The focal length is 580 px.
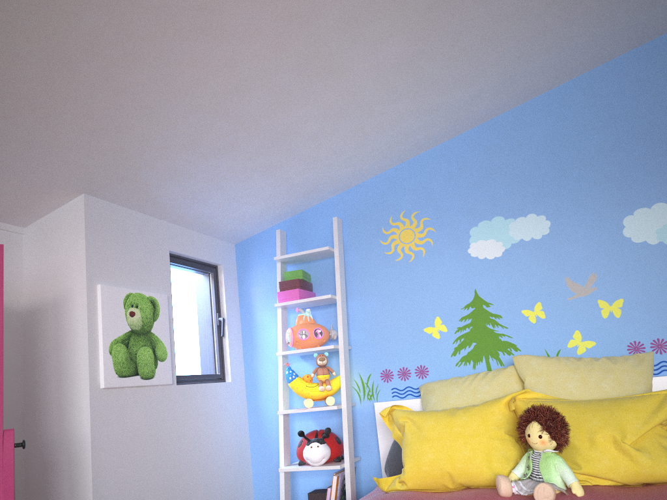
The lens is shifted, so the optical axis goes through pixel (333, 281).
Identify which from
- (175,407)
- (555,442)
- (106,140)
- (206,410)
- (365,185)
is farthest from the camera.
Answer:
(365,185)

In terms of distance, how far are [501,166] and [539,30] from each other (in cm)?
75

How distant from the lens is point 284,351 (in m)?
3.08

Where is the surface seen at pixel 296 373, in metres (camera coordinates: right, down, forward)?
(-0.20, 0.48, 3.03)

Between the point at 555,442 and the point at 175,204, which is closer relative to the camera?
the point at 555,442

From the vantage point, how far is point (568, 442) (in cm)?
201

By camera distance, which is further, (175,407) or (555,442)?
(175,407)

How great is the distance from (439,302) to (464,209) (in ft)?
1.69

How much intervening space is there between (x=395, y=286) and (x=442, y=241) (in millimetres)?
353

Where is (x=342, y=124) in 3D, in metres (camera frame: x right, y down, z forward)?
(0.04, -0.72, 2.64)

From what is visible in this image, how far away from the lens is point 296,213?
344 cm

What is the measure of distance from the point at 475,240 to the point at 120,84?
1.88 m

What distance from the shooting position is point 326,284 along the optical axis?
3.33m

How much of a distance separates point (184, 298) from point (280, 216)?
740 mm

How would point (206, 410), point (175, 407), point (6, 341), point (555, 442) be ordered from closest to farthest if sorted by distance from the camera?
1. point (555, 442)
2. point (6, 341)
3. point (175, 407)
4. point (206, 410)

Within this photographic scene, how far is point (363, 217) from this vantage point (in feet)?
10.8

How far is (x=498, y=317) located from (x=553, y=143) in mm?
929

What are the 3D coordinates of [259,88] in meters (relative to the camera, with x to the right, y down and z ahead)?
(-0.28, -0.73, 2.20)

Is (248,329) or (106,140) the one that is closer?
(106,140)

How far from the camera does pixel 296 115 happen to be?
8.03 ft

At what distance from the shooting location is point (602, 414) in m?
2.10

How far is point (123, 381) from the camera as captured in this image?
98.5 inches

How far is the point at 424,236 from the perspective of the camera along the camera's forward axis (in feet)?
10.3
